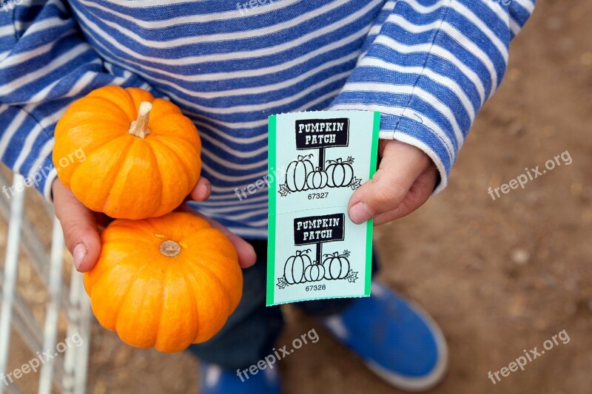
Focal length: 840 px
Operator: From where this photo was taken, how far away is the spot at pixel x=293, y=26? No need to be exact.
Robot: approximately 44 centimeters
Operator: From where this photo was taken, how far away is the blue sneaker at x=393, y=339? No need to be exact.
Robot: approximately 72 centimeters
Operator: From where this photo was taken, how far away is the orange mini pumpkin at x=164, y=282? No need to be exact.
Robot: approximately 43 centimeters
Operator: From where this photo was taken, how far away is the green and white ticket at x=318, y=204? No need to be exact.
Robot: approximately 44 centimeters
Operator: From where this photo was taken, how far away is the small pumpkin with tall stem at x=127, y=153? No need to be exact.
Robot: approximately 42 centimeters
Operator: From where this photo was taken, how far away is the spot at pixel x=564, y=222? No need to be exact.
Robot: approximately 80 centimeters
